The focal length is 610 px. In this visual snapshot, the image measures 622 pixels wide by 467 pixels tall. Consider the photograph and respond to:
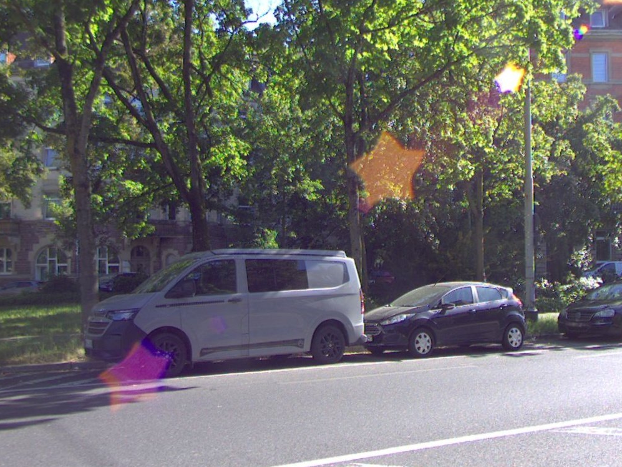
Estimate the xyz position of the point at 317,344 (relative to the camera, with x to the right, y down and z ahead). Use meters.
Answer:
(0.11, 1.93, 10.97)

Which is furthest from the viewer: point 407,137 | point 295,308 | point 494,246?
point 494,246

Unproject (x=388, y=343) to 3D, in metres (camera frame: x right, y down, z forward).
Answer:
(1.51, 2.06, 11.93)

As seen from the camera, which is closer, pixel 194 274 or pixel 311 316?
pixel 311 316

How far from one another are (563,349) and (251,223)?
28.8 metres

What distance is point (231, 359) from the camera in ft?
37.7

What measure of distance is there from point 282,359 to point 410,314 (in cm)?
279

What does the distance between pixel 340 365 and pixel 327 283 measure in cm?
164

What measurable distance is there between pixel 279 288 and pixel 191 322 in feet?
5.89

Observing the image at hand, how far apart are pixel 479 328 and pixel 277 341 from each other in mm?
4620

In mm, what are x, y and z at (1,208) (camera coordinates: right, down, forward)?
(-22157, -1732, 43297)

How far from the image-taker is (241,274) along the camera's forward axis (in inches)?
408

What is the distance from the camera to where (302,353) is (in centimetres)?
1230

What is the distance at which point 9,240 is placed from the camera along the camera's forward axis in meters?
41.6

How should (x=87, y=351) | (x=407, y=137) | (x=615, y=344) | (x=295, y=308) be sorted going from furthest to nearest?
(x=407, y=137)
(x=615, y=344)
(x=295, y=308)
(x=87, y=351)

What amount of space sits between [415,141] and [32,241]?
32804 mm

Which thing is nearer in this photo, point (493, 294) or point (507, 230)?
point (493, 294)

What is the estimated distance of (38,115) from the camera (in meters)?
18.6

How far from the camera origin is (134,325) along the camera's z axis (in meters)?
9.18

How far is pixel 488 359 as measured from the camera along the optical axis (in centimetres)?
1079

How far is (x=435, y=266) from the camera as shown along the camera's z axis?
24249 millimetres

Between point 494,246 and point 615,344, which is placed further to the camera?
point 494,246

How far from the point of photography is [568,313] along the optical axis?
15.5 m
